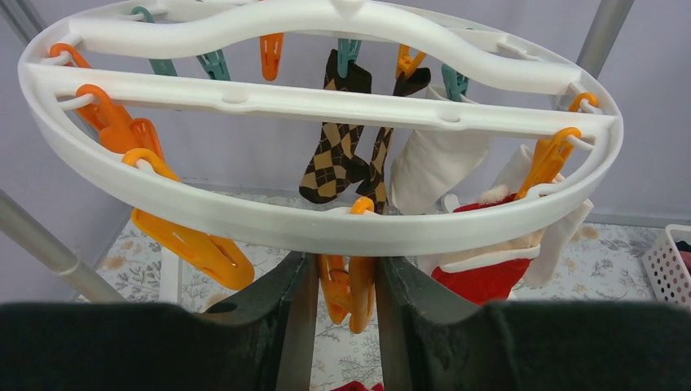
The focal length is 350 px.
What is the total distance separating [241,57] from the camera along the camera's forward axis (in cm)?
53.2

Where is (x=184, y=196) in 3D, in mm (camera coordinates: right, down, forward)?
(-48, -1, 103)

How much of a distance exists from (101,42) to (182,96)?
9.4 cm

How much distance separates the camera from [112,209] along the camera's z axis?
707mm

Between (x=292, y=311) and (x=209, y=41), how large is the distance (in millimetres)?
196

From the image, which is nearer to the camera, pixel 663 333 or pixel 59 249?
pixel 663 333

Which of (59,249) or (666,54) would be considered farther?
(666,54)

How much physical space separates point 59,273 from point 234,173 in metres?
0.414

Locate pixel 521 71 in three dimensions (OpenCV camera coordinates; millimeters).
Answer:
(111, -82, 225)

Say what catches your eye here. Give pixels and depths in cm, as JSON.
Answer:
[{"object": "orange pin", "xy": [359, 285], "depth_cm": 13.2}]

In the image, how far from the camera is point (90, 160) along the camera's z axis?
0.372 ft

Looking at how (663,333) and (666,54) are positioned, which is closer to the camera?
(663,333)

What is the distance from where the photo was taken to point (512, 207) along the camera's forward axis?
0.116 meters

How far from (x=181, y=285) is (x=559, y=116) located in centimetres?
61.1

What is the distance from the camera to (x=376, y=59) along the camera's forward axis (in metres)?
0.509

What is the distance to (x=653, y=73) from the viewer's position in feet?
1.558

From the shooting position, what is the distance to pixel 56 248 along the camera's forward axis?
0.319m

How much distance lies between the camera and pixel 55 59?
172 mm
